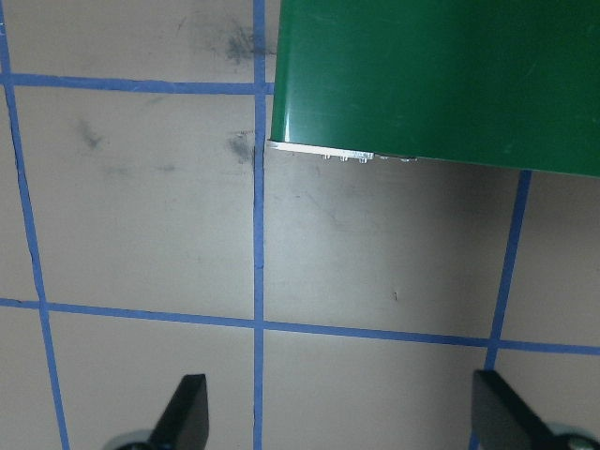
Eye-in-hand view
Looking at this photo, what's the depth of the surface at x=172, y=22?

38.1 centimeters

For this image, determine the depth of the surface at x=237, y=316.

45.9 centimeters

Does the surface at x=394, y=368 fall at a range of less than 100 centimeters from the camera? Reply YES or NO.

YES

